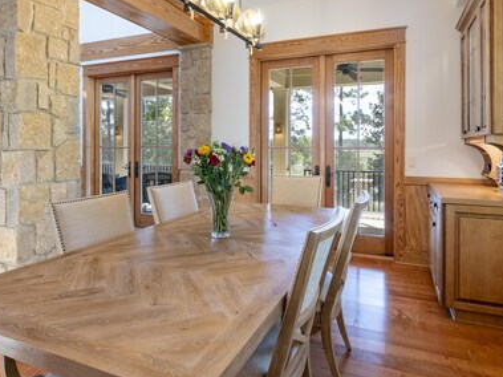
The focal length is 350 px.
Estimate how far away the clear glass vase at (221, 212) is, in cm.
192.1
